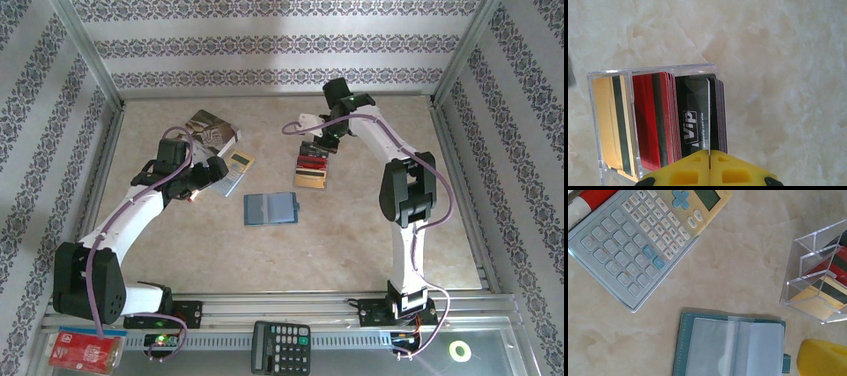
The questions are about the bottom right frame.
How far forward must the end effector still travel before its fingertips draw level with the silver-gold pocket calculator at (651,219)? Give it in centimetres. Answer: 13.4 centimetres
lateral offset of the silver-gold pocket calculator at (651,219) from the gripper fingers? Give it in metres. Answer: 0.021 metres left
